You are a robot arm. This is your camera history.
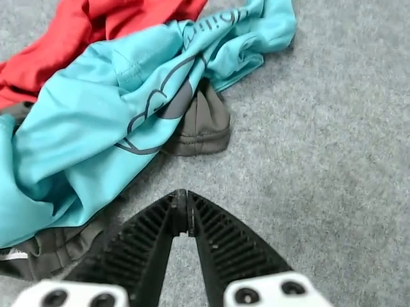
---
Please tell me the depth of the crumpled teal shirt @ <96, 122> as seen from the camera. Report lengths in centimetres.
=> The camera is 20.8 cm from the crumpled teal shirt @ <96, 122>.
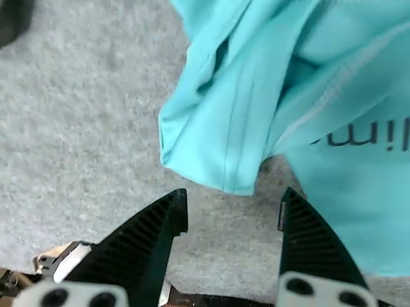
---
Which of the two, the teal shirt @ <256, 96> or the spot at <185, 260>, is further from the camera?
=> It's the spot at <185, 260>.
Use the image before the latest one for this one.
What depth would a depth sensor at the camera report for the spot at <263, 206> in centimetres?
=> 24.2 cm or so.
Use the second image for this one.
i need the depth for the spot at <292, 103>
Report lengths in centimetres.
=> 12.7 cm, roughly.
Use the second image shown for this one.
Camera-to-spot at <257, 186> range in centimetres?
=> The camera is 19.3 cm from the spot at <257, 186>.
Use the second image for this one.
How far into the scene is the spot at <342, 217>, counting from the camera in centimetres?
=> The camera is 17.7 cm from the spot at <342, 217>.
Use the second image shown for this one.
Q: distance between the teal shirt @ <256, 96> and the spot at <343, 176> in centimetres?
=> Somewhere around 7.6 cm.
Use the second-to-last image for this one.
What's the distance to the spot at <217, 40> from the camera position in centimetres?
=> Around 26.0 cm.
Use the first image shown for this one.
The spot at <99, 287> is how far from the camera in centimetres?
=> About 7.4 cm.
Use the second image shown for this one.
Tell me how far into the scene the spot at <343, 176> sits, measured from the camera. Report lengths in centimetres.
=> 15.6 cm from the camera.
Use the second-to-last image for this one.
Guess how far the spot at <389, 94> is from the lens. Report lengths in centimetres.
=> 26.7 cm, roughly.
